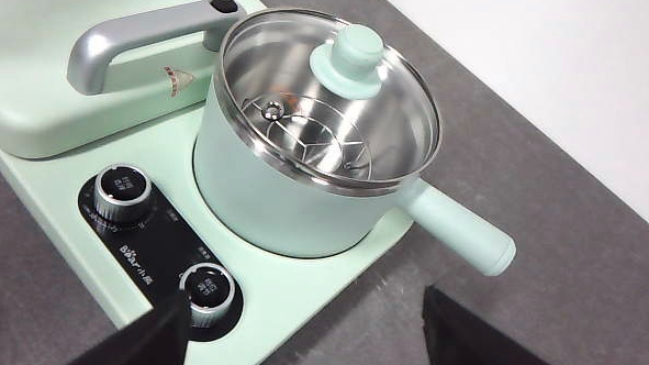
From the fingertips, how far forward (along the gripper axis) is the steamer at column 277, row 200? -> 17.3 cm.
You're trying to reach the steamer at column 277, row 200. Move left or right? -> Left.
